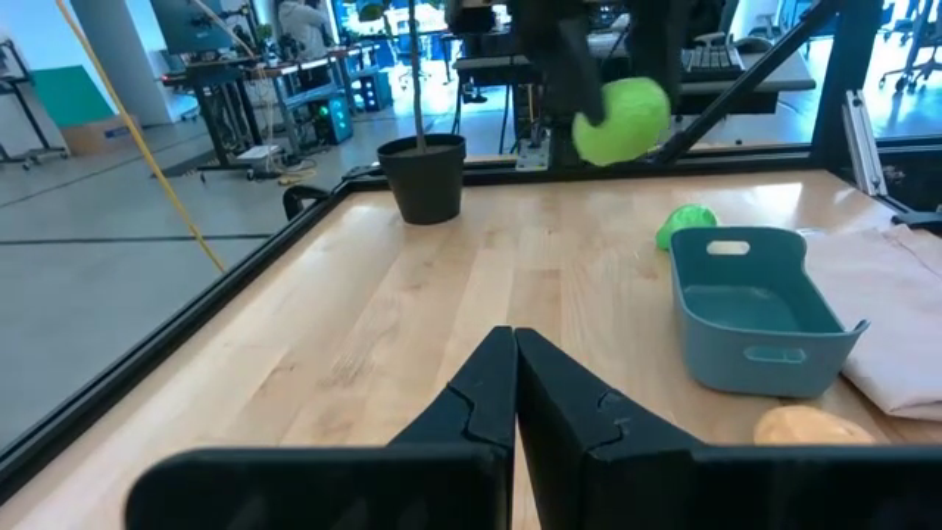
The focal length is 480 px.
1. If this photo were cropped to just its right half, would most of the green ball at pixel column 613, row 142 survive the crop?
yes
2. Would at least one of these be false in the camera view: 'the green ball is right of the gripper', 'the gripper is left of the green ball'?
no
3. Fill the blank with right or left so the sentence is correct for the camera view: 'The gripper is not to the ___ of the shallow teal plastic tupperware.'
right
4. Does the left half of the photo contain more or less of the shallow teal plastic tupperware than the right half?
less
